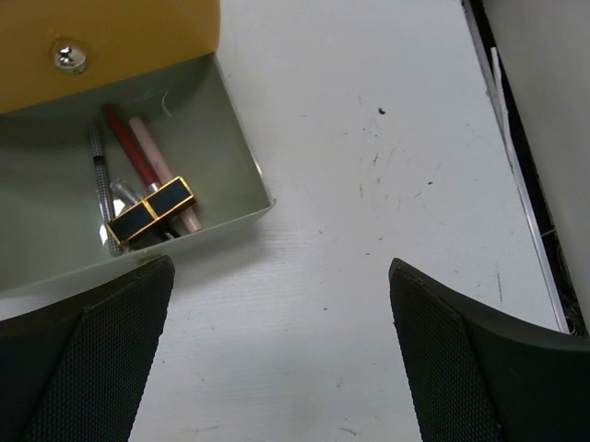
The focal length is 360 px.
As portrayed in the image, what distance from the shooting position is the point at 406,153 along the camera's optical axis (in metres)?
0.411

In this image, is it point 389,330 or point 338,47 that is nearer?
point 389,330

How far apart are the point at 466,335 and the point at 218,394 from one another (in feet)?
0.906

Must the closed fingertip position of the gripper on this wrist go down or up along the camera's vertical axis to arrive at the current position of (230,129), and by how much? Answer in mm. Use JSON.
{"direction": "up", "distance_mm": 101}

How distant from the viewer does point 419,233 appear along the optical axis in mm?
381

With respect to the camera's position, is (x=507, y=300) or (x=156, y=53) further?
(x=507, y=300)

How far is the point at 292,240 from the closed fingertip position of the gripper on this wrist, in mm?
212

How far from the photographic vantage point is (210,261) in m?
0.345

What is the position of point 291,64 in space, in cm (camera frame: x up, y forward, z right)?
(19.4, 43.2, -0.4)

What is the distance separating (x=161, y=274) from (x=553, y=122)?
0.520 m

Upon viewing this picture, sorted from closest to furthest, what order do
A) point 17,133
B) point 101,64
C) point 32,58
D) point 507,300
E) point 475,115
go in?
point 32,58
point 101,64
point 17,133
point 507,300
point 475,115

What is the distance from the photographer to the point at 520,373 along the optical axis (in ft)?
0.210

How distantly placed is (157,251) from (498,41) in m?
0.579

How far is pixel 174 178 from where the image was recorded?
346 mm

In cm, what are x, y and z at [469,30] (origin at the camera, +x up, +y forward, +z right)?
(27.0, 49.2, 24.1)

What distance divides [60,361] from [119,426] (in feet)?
0.133

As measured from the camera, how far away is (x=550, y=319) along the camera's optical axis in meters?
0.368

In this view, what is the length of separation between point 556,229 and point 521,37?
27.6 centimetres

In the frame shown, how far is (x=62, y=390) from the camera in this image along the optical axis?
0.257ft

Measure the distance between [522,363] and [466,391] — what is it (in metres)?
0.025

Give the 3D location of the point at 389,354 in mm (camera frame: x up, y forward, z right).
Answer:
(-120, 337, 88)

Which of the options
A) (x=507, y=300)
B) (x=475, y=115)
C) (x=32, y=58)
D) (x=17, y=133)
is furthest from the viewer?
(x=475, y=115)

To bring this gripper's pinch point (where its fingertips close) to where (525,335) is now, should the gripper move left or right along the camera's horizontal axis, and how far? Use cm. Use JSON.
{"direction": "right", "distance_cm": 5.4}

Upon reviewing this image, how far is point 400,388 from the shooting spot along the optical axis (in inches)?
12.94

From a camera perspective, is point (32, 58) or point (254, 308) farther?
point (254, 308)

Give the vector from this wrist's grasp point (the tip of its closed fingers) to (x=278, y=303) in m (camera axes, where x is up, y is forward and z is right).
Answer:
(-0.056, 0.191, -0.009)

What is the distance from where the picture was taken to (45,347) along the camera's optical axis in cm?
7.3
